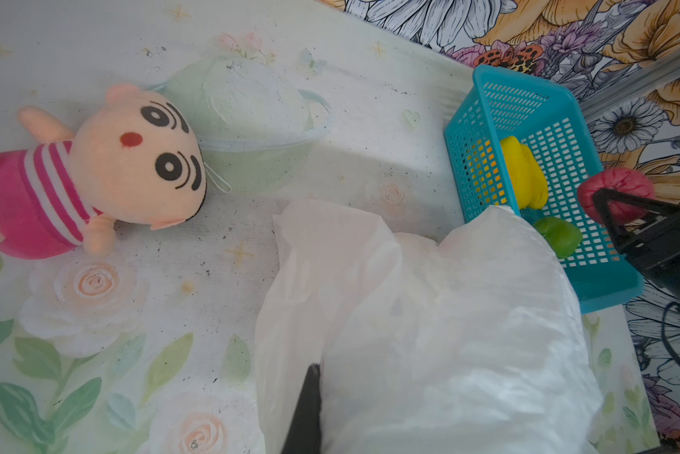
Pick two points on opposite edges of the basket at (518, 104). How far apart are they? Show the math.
True span ≈ 26.5 cm
Opposite edges: (464, 215), (602, 166)
Span in pixels = √((602 − 464)² + (215 − 166)²) = 146 px
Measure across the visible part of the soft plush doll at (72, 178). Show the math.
True span ≈ 11.3 cm
Opposite edges: (59, 121), (91, 254)
Span in pixels = √((91 − 59)² + (254 − 121)²) = 137 px
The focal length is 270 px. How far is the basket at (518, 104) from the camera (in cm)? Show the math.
Depth = focal length × true span / span in pixels = 270 × 26.5 / 146 = 49.0 cm
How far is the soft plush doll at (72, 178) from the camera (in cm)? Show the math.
Depth = focal length × true span / span in pixels = 270 × 11.3 / 137 = 22.3 cm
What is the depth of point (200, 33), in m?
0.366
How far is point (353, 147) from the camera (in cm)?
41.4
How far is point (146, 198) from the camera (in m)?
0.227
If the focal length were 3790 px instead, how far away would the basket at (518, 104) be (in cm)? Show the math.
Depth = focal length × true span / span in pixels = 3790 × 26.5 / 146 = 687.9 cm
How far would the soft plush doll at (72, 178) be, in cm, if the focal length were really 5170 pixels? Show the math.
Depth = focal length × true span / span in pixels = 5170 × 11.3 / 137 = 426.4 cm
